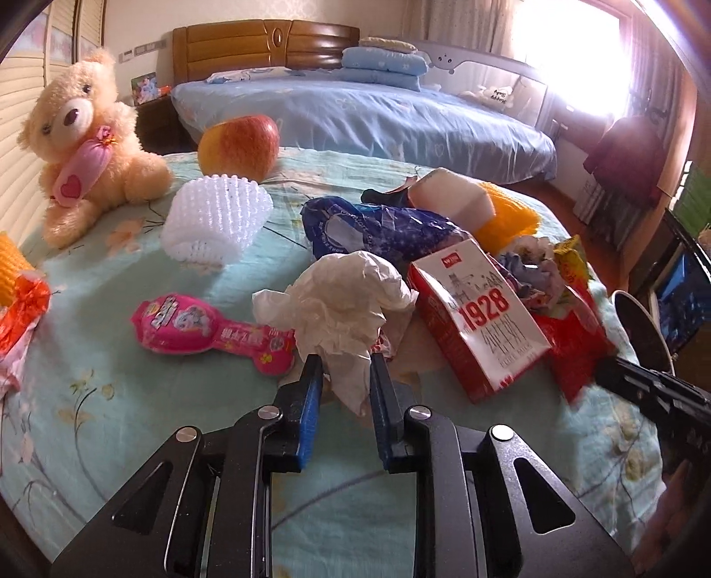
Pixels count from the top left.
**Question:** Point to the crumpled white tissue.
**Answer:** (342, 307)

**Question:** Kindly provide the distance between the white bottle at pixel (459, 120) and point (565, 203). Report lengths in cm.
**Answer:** Can't see any white bottle.

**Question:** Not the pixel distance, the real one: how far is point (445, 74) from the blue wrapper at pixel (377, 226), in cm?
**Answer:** Around 232.5 cm.

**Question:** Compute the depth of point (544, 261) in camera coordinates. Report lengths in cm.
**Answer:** Around 16.6 cm.

